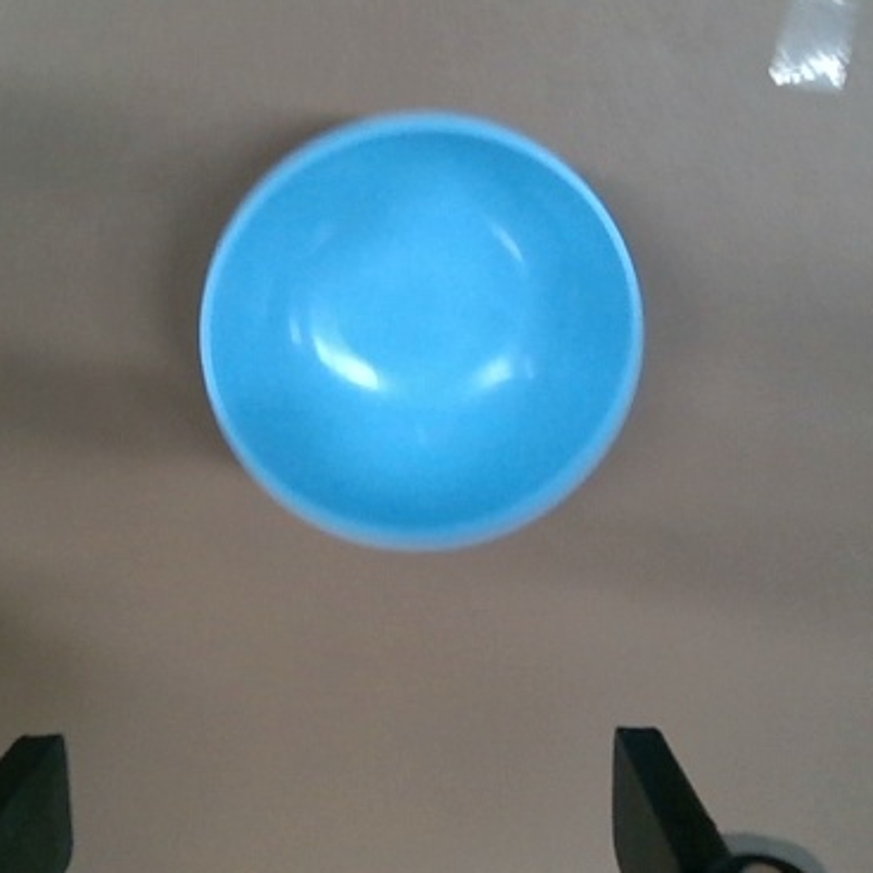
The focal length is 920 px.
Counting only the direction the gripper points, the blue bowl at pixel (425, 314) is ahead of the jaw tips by 0.175 m.
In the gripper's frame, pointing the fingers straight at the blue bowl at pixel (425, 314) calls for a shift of 0.018 m right and 0.079 m up.
